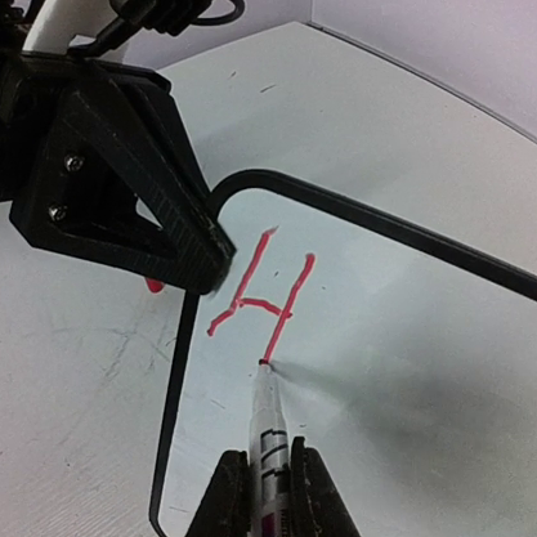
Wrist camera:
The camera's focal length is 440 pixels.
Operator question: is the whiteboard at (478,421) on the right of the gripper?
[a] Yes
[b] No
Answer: [a]
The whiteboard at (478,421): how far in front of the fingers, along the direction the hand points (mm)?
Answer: 18 mm.
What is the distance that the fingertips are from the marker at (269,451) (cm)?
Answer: 0.7 cm.
